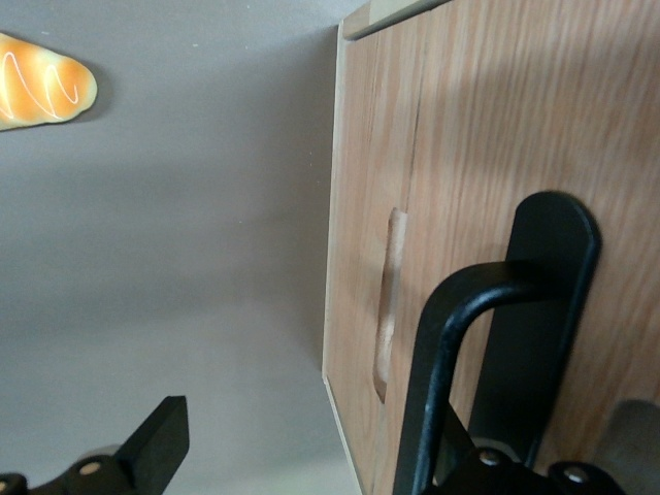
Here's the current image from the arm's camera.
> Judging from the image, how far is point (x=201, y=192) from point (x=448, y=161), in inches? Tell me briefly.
approx 9.1 in
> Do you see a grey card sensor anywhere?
no
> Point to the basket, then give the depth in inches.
No basket in view, so I can't say.
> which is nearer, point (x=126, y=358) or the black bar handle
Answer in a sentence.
The black bar handle is closest.
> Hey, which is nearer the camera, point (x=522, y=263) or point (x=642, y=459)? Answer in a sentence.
I'd say point (x=642, y=459).
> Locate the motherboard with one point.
I don't see the motherboard anywhere in the frame.
